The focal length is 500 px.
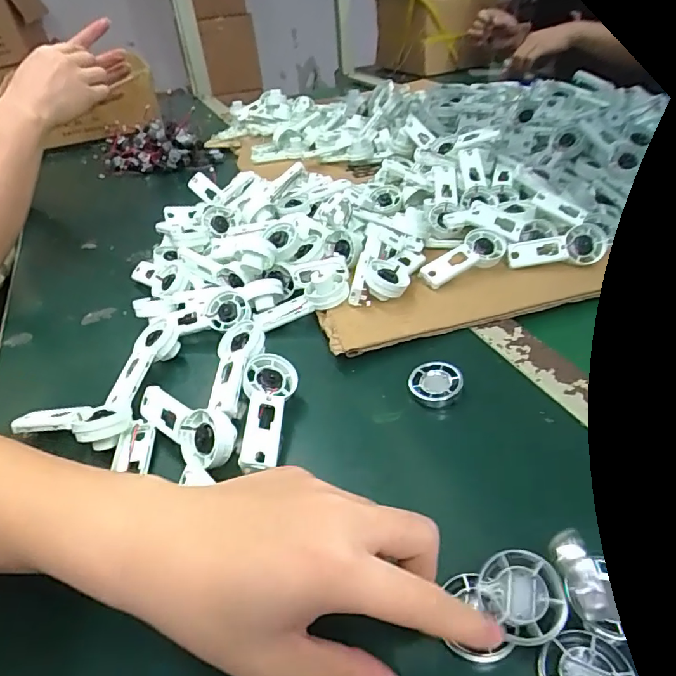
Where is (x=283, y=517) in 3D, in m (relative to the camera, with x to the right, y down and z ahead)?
(-0.023, 0.075, 0.208)

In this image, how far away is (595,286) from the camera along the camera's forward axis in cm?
46.6

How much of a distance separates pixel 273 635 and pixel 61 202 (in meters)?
0.92

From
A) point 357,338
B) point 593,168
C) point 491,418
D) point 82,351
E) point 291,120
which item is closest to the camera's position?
point 491,418

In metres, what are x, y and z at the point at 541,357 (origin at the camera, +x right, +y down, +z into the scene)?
(0.164, 0.016, 0.399)

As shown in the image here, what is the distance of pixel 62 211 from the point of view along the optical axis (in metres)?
0.86

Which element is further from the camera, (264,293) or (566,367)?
(264,293)

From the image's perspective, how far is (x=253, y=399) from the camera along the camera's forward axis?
1.156 feet

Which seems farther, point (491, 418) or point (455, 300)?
point (455, 300)

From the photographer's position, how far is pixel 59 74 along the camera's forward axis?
1.958 ft

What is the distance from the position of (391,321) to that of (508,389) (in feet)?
0.36

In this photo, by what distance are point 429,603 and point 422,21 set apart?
1458 millimetres

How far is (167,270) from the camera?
1.716 ft

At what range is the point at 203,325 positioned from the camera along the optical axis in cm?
45.7

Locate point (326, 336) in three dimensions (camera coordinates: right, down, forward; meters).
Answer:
(-0.010, -0.001, 0.423)

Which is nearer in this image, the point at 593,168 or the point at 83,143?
the point at 593,168

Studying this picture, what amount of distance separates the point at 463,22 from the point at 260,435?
1.37m

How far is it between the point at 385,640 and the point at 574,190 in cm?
48.7

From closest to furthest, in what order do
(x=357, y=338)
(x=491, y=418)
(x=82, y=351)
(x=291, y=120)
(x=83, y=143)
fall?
(x=491, y=418) < (x=357, y=338) < (x=82, y=351) < (x=291, y=120) < (x=83, y=143)

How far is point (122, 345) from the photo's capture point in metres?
0.51

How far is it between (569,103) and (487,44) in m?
0.81

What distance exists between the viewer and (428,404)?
36.5cm

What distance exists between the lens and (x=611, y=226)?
1.656ft
